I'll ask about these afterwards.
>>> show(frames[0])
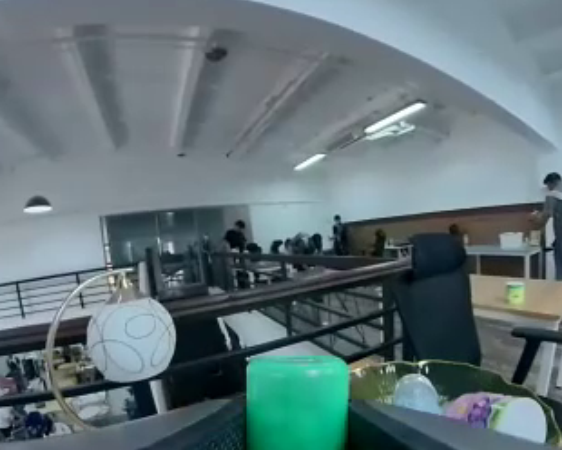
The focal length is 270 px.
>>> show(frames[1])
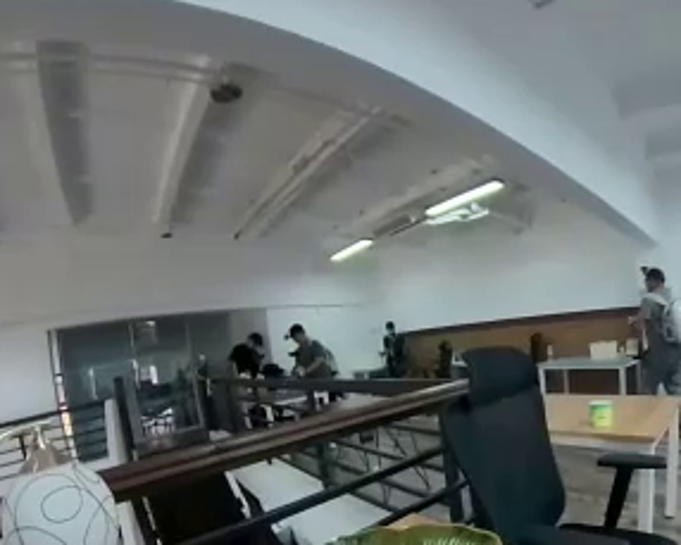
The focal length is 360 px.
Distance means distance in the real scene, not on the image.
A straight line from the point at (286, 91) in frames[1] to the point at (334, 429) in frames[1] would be 10 ft long.
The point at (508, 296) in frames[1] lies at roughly 16 ft from the camera.
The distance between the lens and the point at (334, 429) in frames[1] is 3 ft.
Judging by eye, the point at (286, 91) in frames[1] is 11 ft from the camera.
